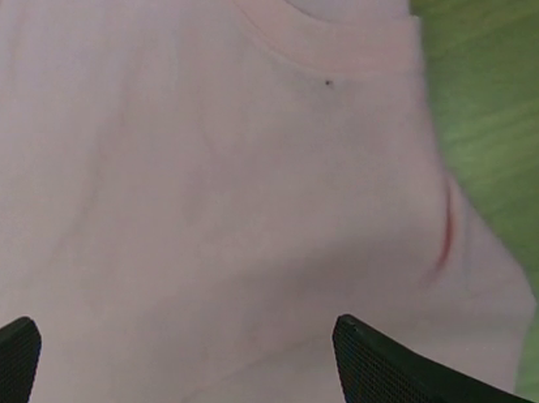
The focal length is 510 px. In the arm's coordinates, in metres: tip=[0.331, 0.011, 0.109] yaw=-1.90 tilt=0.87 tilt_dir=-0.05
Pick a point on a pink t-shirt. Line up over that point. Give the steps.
Pink t-shirt: at (114, 146)
Spot straight below the gripper: (252, 294)
Gap right in the image ≈ -0.069 m
Gap up in the image ≈ 0.072 m
Image right, in the arm's axes = (cos(yaw), sin(yaw)) = (cos(-1.90), sin(-1.90)) = (-0.323, -0.946)
Image up, in the arm's axes = (-sin(yaw), cos(yaw)) = (0.946, -0.323)
Move = gap right × image right + gap up × image up = -0.069 × (-0.323, -0.946) + 0.072 × (0.946, -0.323) = (0.090, 0.042) m
New position = tip + move = (0.331, 0.011) + (0.090, 0.042) = (0.421, 0.053) m
Distance to move = √(0.090² + 0.042²) = 0.099 m
Already lined up (within 0.02 m)? 0.099 ≥ 0.02, so no
